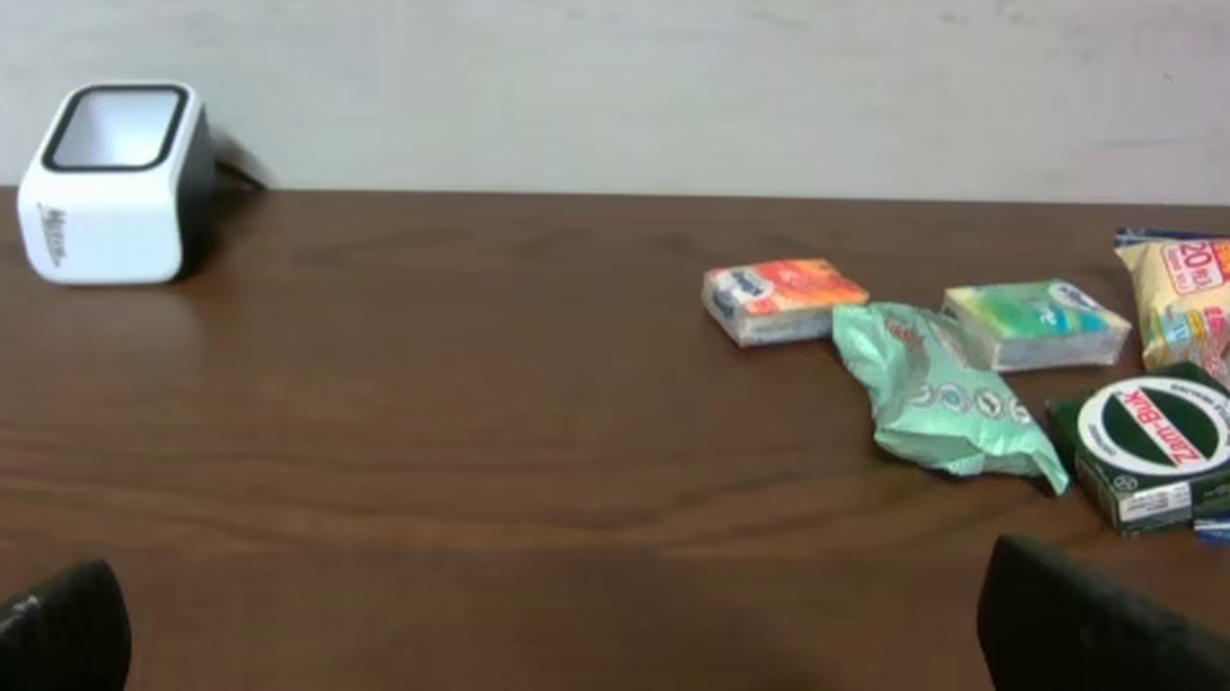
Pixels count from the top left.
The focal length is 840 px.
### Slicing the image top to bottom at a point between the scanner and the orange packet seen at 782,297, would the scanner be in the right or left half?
left

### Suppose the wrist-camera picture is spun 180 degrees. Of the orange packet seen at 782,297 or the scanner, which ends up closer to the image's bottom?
the scanner

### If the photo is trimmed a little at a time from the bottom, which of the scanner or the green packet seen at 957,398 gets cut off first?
the green packet

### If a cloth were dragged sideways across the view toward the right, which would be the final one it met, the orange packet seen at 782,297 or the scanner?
the orange packet

